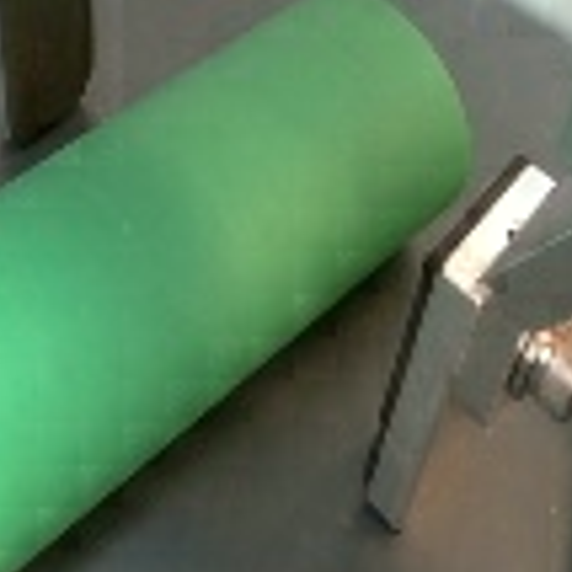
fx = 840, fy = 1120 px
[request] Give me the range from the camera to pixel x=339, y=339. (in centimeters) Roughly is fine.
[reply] 15
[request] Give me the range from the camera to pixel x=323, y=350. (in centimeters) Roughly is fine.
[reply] 15
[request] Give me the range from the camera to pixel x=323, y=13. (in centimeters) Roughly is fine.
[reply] 15
